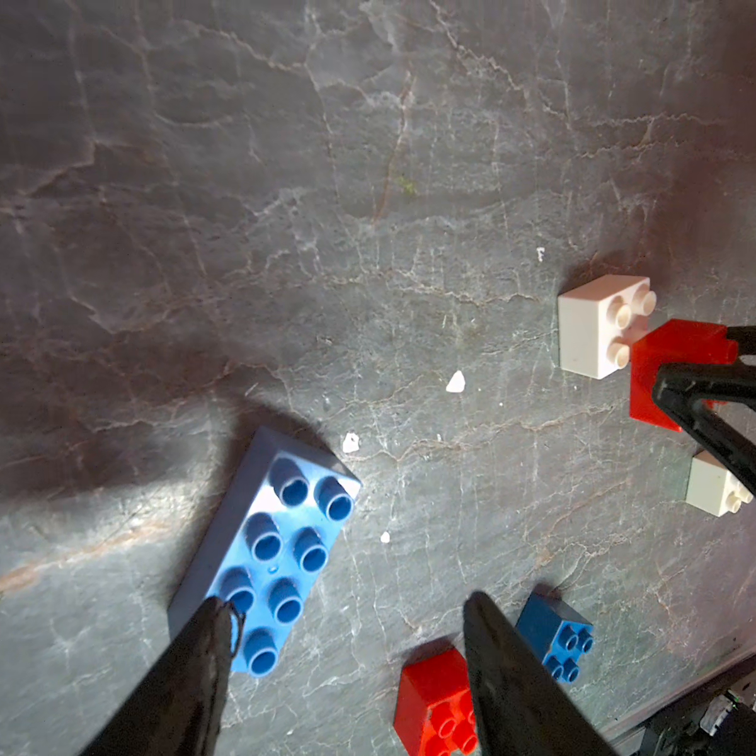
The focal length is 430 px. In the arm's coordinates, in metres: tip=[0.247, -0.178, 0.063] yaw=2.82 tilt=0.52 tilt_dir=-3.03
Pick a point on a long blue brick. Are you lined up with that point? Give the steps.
Long blue brick: at (275, 543)
Going straight down, the gripper lands at: (294, 534)
Error right in the image ≈ -0.006 m
Error up in the image ≈ 0.000 m
Image right, in the arm's axes = (cos(yaw), sin(yaw)) = (cos(2.82), sin(2.82)) = (-0.949, 0.316)
Image up, in the arm's axes = (-sin(yaw), cos(yaw)) = (-0.316, -0.949)
Move = error right × image right + error up × image up = -0.006 × (-0.949, 0.316) + 0.000 × (-0.316, -0.949) = (0.006, -0.002) m
Target = tip + move = (0.247, -0.178) + (0.006, -0.002) = (0.253, -0.180) m
Distance to move = √(0.006² + (-0.002)²) = 0.006 m
Lined up (within 0.02 m)? 0.006 < 0.02, so yes
